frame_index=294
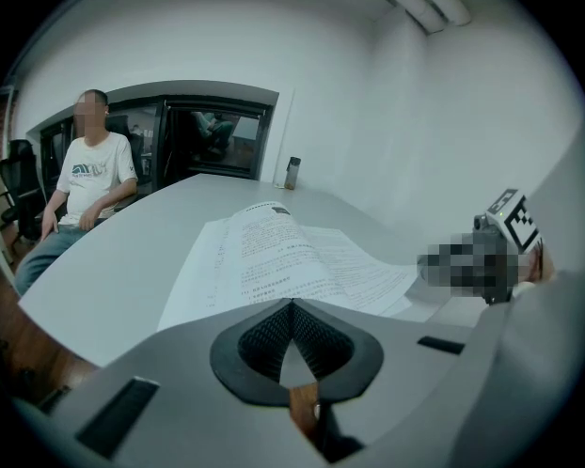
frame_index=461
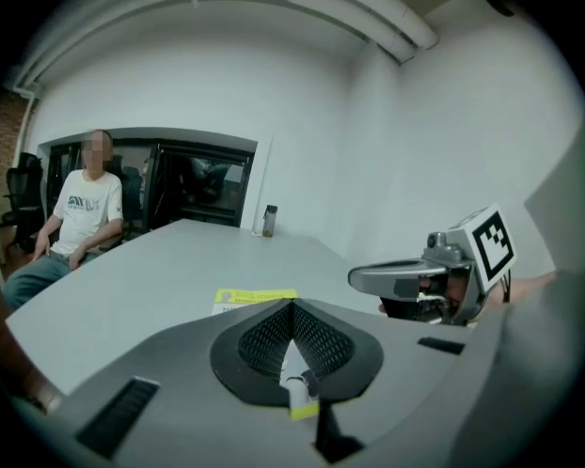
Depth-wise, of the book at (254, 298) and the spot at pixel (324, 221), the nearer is the book at (254, 298).
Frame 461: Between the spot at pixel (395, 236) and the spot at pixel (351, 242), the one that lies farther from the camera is the spot at pixel (351, 242).
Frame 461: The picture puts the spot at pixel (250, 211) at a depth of 0.938 metres.
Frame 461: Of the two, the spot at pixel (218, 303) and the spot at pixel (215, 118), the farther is the spot at pixel (215, 118).
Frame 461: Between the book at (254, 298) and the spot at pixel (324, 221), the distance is 0.895 metres.
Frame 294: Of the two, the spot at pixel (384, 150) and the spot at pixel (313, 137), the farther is the spot at pixel (313, 137).
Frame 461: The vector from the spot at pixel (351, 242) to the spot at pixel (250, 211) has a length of 0.681 metres.
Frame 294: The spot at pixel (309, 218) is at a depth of 0.440 metres.
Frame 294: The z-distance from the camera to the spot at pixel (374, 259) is 0.299 metres.
